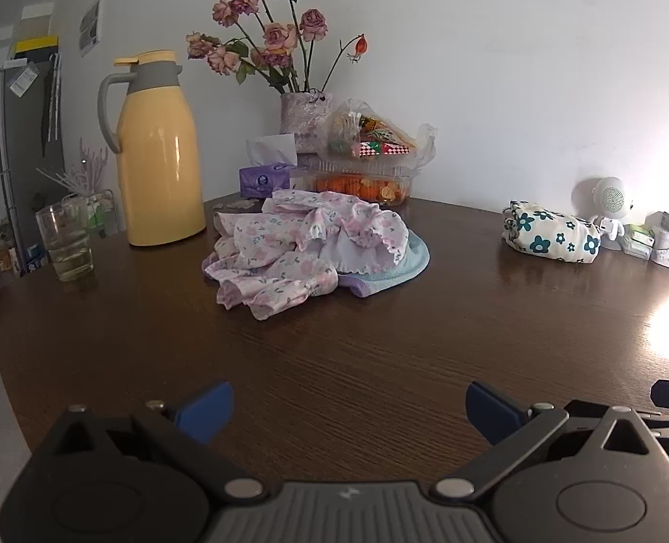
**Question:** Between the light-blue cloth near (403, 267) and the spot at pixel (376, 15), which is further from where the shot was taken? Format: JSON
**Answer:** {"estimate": "spot at pixel (376, 15)"}

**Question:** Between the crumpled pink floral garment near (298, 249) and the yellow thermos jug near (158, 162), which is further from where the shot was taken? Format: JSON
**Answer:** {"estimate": "yellow thermos jug"}

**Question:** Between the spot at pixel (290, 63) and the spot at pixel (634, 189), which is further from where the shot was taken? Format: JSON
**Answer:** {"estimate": "spot at pixel (290, 63)"}

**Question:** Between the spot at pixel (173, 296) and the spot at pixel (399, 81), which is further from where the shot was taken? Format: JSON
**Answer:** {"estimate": "spot at pixel (399, 81)"}

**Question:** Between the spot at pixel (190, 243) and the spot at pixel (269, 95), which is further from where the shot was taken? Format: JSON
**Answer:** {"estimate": "spot at pixel (269, 95)"}

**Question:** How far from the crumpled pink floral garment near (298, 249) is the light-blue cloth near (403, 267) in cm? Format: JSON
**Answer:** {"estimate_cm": 11.7}

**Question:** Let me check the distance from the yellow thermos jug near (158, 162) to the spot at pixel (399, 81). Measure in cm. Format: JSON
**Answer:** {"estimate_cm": 53.5}

